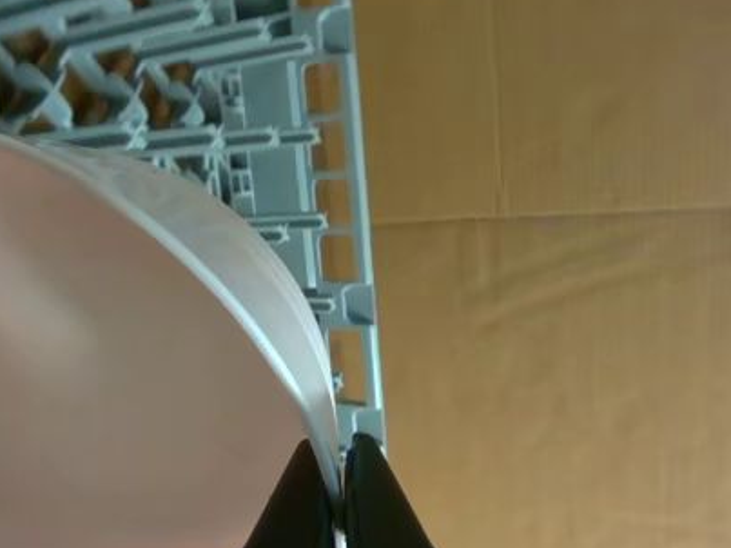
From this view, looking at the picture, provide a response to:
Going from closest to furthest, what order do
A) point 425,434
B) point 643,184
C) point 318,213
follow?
1. point 318,213
2. point 643,184
3. point 425,434

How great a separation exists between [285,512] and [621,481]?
565 millimetres

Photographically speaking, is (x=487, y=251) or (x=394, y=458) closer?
(x=487, y=251)

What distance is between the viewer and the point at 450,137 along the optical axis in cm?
54.8

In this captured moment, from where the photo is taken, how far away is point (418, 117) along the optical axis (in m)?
0.554

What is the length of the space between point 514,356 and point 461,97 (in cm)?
24.5

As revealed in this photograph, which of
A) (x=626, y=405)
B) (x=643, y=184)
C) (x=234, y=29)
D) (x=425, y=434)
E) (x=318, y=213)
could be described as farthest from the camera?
(x=425, y=434)

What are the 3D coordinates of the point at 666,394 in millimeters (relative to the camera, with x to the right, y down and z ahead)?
(260, 104, 527)

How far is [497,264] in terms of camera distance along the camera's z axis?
55.5cm

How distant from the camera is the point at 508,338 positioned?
1.855 feet

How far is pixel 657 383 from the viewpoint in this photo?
52.7 centimetres

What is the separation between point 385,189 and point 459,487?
1.029 feet

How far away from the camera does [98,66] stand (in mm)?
284

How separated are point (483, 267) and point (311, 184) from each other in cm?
21.7

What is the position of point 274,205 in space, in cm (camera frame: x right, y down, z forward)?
(-6.5, -4.9, 41.9)

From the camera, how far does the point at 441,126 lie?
1.800 ft

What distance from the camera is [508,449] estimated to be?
1.928ft

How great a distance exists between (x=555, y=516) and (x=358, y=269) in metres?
0.345

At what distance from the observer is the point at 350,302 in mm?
425

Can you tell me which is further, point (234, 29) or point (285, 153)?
point (285, 153)

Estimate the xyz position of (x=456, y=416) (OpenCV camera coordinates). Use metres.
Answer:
(0.090, 0.143, 0.600)

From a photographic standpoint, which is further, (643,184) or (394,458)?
(394,458)
